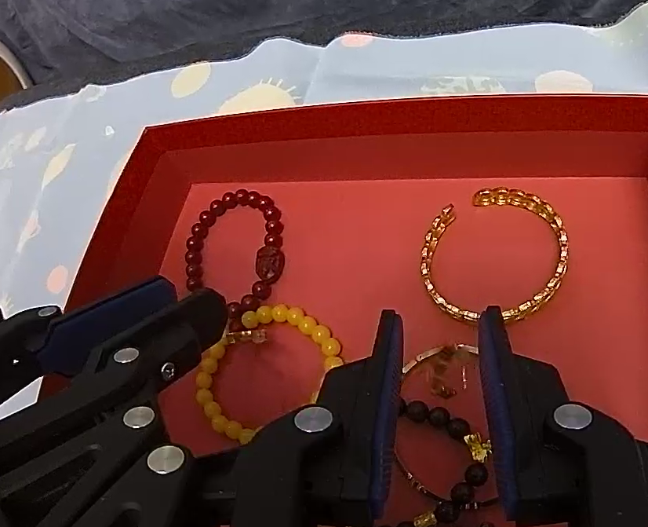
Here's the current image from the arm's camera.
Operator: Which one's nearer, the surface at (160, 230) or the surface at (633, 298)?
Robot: The surface at (633, 298).
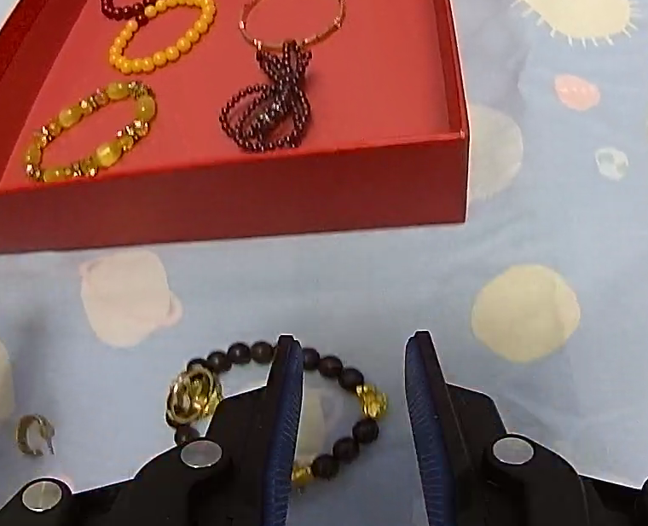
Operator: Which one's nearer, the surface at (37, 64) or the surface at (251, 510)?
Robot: The surface at (251, 510).
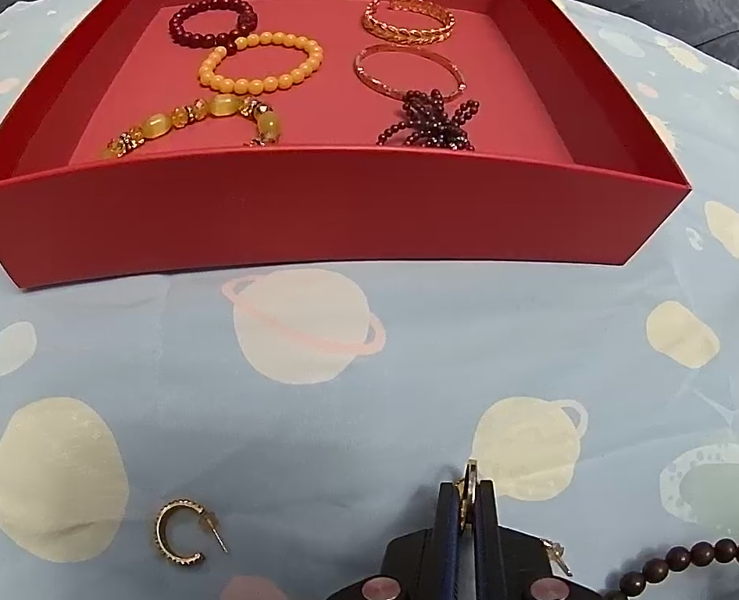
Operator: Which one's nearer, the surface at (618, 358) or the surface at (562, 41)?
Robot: The surface at (618, 358).
